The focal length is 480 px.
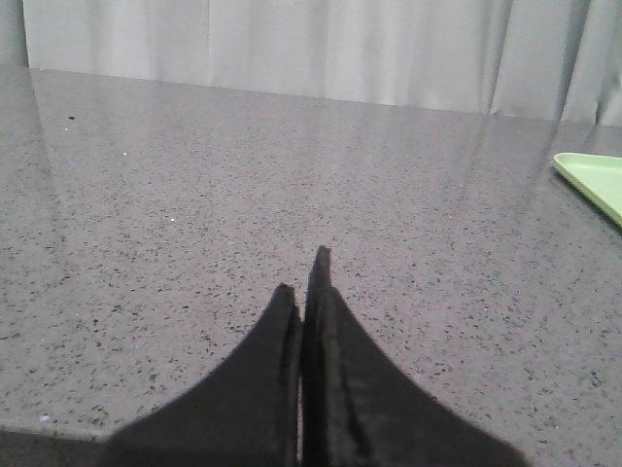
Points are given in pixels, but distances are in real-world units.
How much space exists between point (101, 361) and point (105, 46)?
668 mm

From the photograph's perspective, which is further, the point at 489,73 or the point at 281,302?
the point at 489,73

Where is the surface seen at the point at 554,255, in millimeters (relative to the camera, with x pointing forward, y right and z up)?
(333, 168, -30)

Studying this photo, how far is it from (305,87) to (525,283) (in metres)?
0.542

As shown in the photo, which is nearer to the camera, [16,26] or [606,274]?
[606,274]

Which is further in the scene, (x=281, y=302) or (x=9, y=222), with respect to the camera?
(x=9, y=222)

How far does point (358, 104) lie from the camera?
74.6 centimetres

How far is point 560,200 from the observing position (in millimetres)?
430

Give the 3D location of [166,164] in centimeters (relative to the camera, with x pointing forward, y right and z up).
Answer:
(43.4, -13.2, 4.3)

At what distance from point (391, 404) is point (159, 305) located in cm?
20.2

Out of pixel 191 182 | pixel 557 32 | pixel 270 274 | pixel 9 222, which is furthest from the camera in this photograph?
pixel 557 32

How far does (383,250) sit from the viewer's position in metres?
0.319

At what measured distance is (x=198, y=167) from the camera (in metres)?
0.433

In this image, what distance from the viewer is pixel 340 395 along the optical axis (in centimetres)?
7.4

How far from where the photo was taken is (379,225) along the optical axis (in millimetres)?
354

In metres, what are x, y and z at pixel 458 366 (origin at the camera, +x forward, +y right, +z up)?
(0.224, 0.068, -0.072)

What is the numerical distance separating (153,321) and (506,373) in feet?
0.560

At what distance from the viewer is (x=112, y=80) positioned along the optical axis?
0.747 m

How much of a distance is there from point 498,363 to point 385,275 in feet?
0.274

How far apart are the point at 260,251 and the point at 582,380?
0.613 feet

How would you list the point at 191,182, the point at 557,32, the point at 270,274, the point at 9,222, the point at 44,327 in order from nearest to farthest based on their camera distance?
the point at 44,327
the point at 270,274
the point at 9,222
the point at 191,182
the point at 557,32

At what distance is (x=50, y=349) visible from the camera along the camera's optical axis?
0.700 ft

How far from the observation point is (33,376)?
199 mm
